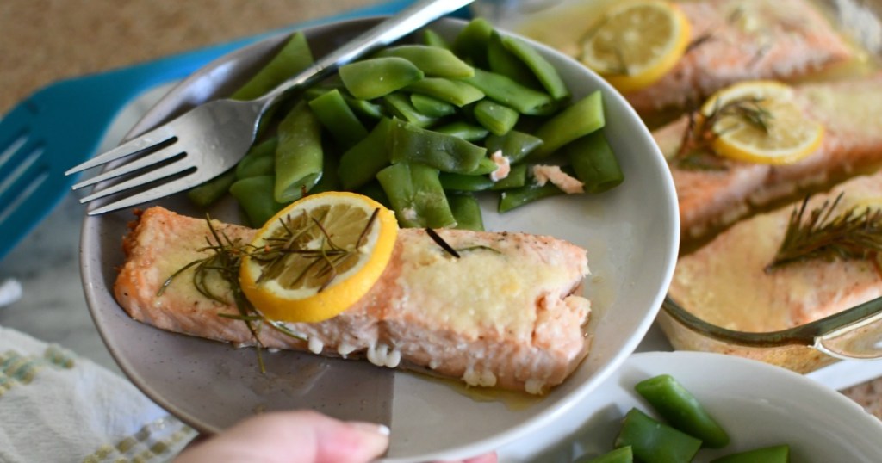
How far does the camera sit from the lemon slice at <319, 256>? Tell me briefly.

I'd say 365 mm.

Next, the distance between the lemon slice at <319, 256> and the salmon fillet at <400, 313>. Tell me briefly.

~33 mm

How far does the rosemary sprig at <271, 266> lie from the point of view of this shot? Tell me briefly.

Around 369 mm.

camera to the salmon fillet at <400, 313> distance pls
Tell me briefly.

The salmon fillet at <400, 313> sits about 367 mm away.

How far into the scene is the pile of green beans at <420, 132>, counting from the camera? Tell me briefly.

Around 405 mm.

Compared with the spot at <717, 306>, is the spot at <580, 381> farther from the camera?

Nope.

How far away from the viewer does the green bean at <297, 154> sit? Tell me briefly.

Somewhere near 412 mm.

